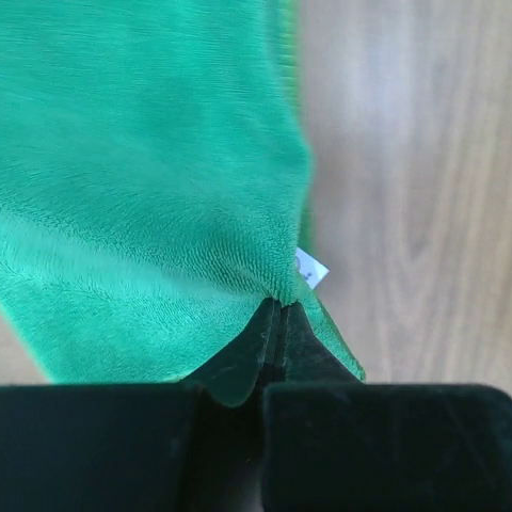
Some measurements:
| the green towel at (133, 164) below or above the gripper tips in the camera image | Above. |
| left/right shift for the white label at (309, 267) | Right: 11mm. |
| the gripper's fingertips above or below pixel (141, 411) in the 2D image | Above. |
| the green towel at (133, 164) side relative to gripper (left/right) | Left. |
